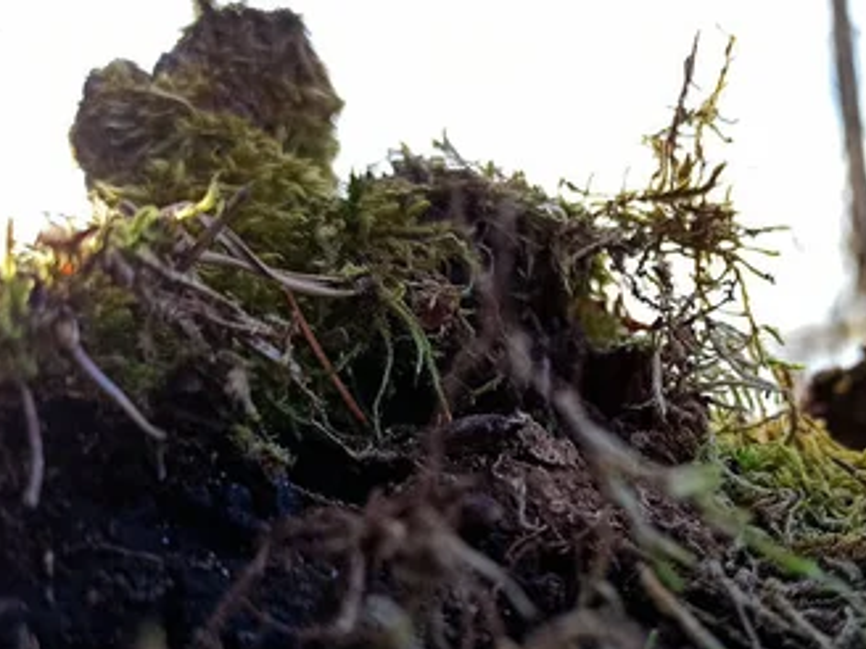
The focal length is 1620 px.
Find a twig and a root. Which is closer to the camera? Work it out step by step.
Twig: at (299, 317), depth ≈ 25.7 cm
Root: at (101, 378), depth ≈ 21.6 cm
Compare the depths: 21.6 < 25.7
Closer: root
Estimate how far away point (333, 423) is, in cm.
26.5
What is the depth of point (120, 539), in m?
0.22
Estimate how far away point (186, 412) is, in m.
0.24
